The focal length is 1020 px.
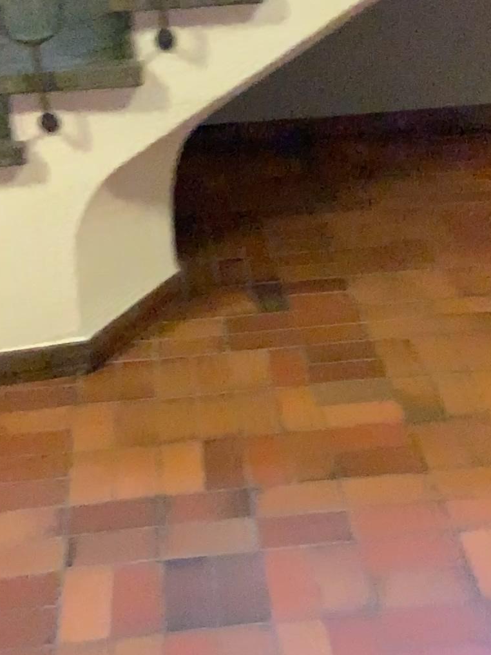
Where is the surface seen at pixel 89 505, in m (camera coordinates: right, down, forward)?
(-0.34, 0.39, 2.26)

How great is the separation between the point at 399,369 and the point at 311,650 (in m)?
1.00

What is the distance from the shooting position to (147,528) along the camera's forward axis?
2184 millimetres

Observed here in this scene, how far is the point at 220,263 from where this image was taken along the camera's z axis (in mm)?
3313

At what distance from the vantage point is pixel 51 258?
261 centimetres

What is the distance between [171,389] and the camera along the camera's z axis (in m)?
2.67

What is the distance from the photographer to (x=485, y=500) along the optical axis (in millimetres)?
2217

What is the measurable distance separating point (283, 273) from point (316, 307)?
0.25 m

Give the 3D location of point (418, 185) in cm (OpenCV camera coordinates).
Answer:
(65, -53, 384)

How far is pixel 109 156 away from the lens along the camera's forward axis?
8.27 feet

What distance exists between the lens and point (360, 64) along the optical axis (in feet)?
13.8

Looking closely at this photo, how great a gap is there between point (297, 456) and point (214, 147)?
7.00 feet

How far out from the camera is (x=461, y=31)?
421 cm

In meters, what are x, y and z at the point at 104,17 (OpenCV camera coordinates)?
(-0.33, -0.72, 2.41)

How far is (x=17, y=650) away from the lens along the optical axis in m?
1.89
